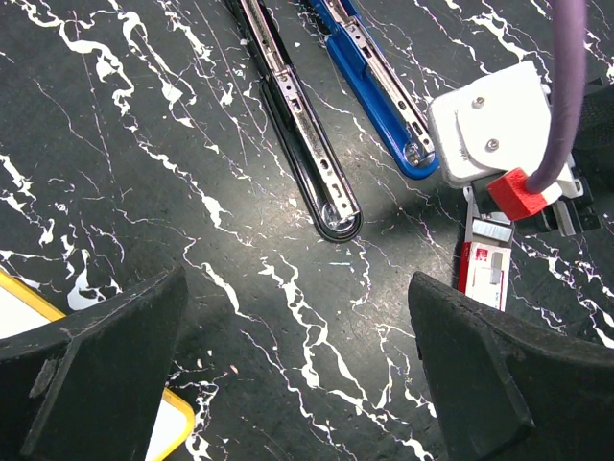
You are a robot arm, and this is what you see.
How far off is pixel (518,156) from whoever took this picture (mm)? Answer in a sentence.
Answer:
The z-distance from the camera to pixel (518,156) is 154 mm.
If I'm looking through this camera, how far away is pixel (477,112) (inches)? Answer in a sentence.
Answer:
From where the picture was taken, pixel (477,112) is about 6 in away.
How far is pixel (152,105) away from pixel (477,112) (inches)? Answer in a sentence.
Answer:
A straight line from pixel (152,105) to pixel (477,112) would be 11 in long.
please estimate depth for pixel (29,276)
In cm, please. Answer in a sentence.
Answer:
The z-distance from the camera to pixel (29,276) is 30 cm.
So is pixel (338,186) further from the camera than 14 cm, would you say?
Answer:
Yes
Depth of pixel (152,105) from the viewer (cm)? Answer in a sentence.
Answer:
Relative to the camera, pixel (152,105) sits at a depth of 33 cm.
